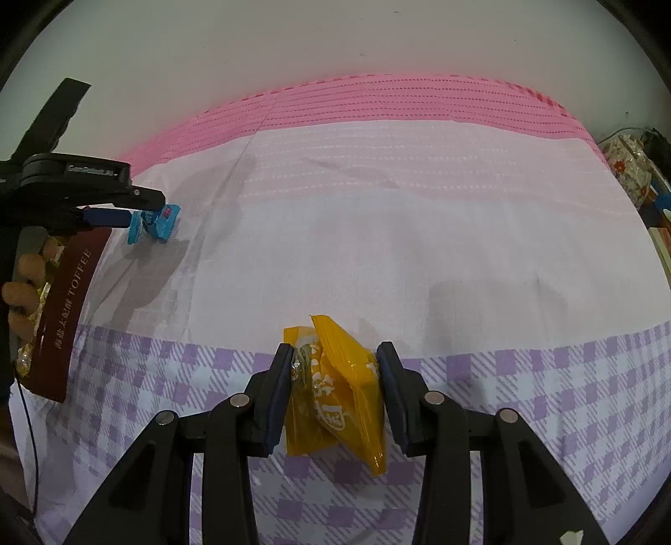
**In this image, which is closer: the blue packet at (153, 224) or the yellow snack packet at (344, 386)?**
The yellow snack packet.

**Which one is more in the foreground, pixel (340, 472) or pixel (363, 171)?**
Pixel (340, 472).

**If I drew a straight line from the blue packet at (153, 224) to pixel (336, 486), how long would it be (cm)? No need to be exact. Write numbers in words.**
Twenty-four centimetres.

